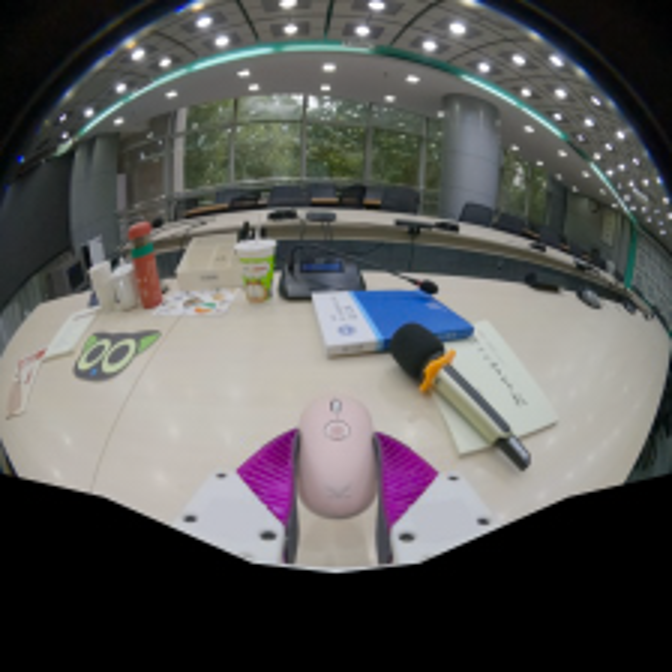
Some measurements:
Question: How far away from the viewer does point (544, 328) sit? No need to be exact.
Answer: 561mm

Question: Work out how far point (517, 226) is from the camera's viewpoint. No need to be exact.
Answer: 3026mm

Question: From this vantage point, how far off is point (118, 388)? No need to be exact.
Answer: 316mm

